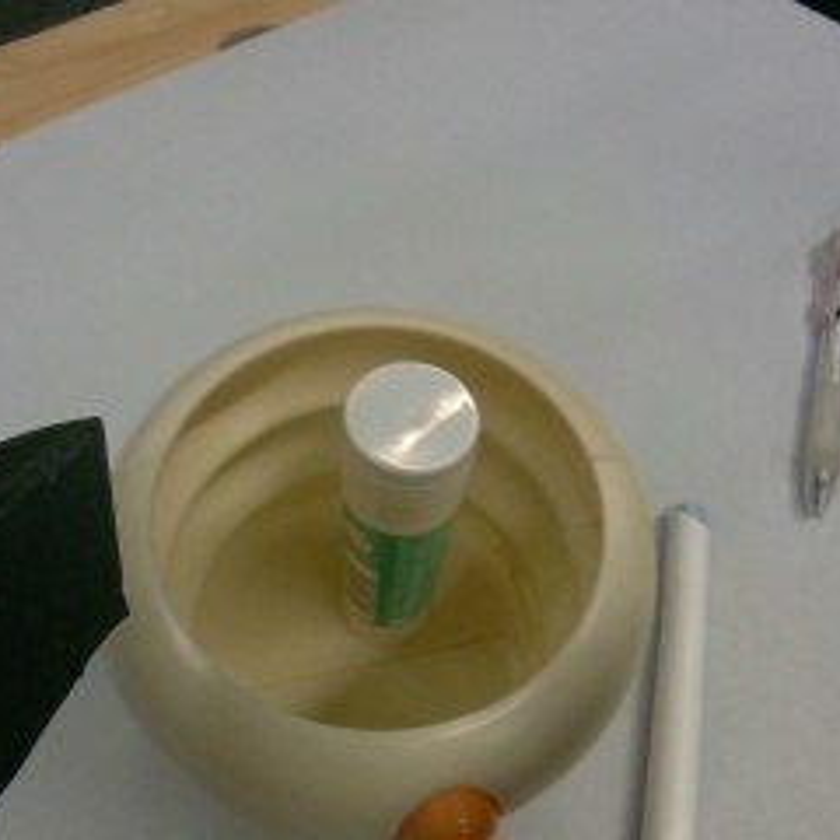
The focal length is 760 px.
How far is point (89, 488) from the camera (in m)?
0.08
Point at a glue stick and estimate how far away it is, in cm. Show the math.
Location: (407, 407)
Edge pixels: (344, 502), (460, 502)
Apparent span = 460 − 344 = 116 px
Actual span ≈ 2.3 cm
Distance = focal length × actual span / apparent span = 760 × 2.3 / 116 = 15.1 cm
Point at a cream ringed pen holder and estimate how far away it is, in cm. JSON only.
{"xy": [320, 726], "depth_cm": 11.1}
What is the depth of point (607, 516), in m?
0.13
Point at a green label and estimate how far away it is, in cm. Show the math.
Location: (393, 558)
Edge pixels: (352, 567), (436, 576)
Apparent span = √((436 − 352)² + (576 − 567)²) = 84 px
Actual span ≈ 2.0 cm
Distance = focal length × actual span / apparent span = 760 × 2.0 / 84 = 18.1 cm
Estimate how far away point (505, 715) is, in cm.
11.4
